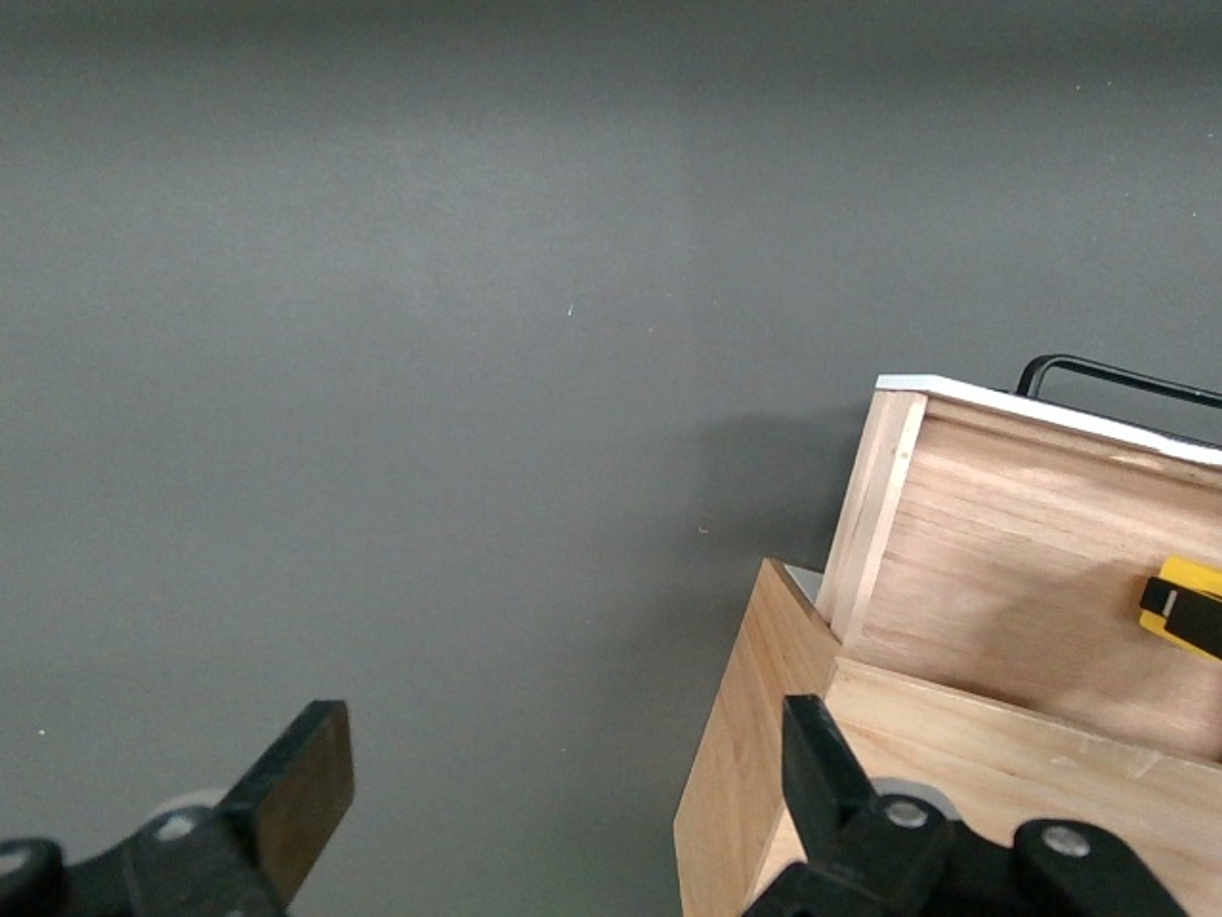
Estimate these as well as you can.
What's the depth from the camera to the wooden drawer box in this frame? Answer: approximately 0.488 metres
